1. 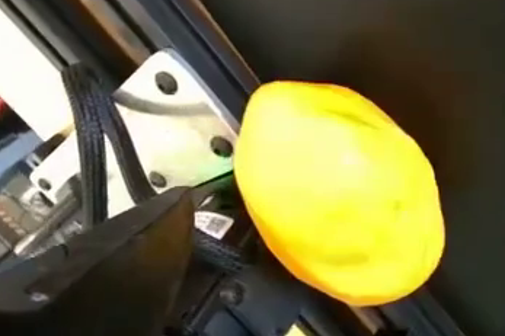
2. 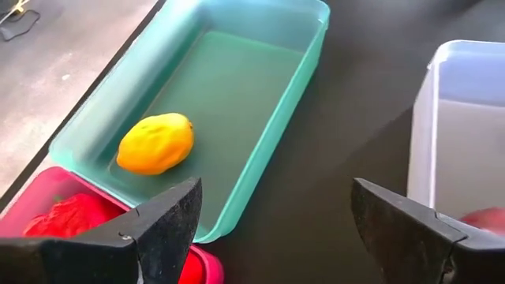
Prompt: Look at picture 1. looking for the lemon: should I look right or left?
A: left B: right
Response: B

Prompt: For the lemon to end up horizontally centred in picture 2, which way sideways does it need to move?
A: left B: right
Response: B

